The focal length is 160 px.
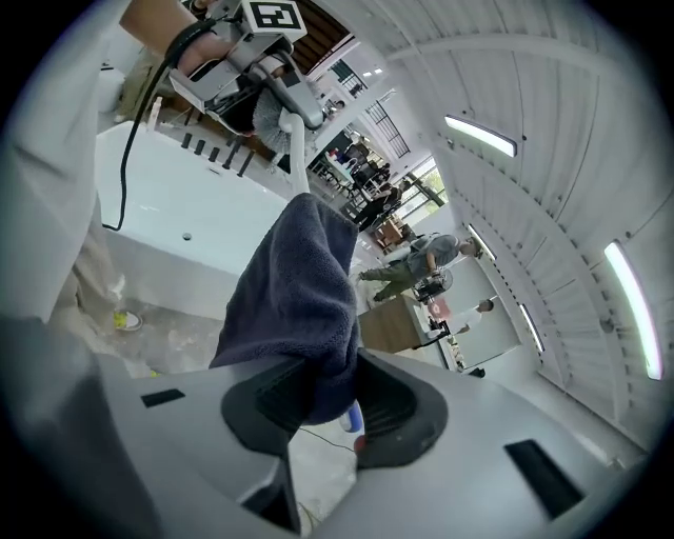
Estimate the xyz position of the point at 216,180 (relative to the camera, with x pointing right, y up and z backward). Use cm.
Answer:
(-75.6, 55.5, -76.6)

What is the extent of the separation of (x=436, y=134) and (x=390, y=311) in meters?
3.706

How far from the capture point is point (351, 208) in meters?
3.600

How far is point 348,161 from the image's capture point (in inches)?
115.20

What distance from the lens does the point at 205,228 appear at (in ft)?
2.907

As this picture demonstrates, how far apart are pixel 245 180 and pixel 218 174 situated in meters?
0.177

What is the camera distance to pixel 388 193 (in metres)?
2.898

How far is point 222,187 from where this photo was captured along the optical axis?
81.0cm

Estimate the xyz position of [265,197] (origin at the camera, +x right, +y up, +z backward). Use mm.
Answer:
(-492, 492, -968)

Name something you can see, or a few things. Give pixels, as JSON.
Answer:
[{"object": "handle", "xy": [299, 157]}, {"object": "cloth", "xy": [301, 306]}]

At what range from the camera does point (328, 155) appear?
2.632 meters

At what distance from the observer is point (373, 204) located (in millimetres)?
3095

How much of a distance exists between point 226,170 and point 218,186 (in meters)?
0.119

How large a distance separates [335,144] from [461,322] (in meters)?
4.069

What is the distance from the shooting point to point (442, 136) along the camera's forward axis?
231.6 centimetres
